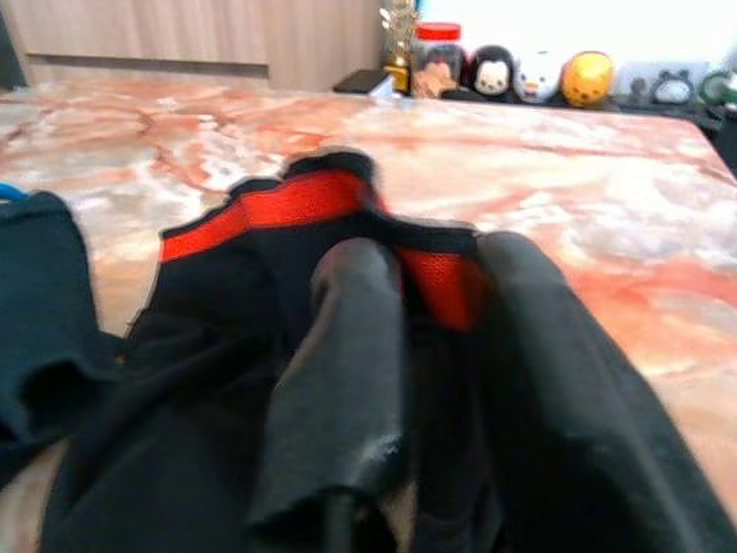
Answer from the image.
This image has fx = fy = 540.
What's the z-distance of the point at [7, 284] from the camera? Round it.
~17 centimeters.
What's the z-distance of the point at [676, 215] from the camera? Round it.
~39 centimeters.
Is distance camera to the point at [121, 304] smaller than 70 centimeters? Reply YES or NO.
YES.
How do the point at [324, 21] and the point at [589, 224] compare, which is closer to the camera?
The point at [589, 224].
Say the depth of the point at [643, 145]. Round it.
~51 centimeters.
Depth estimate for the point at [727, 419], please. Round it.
~23 centimeters.
